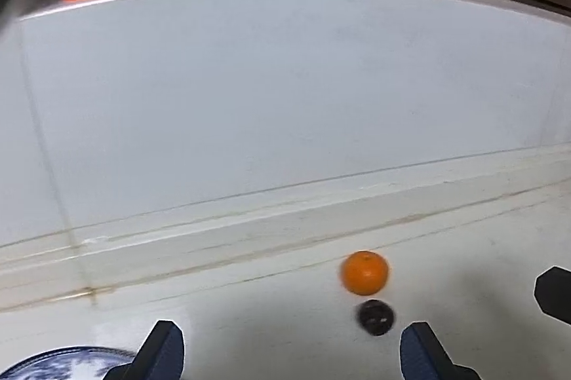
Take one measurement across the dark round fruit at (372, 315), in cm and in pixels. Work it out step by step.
Actual size ≈ 3.2 cm
Edge pixels: (359, 304), (390, 329)
Size in the image = √((390 - 359)² + (329 - 304)²) = 40 px
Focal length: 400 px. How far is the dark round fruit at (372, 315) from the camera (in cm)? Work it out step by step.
Distance = focal length · actual size / size in the image = 400 · 3.2 / 40 = 32.0 cm
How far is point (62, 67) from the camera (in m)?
0.240
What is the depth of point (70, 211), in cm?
30.7
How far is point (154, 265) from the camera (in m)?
0.353
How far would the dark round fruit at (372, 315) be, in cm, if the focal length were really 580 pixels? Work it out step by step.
Distance = focal length · actual size / size in the image = 580 · 3.2 / 40 = 46.4 cm
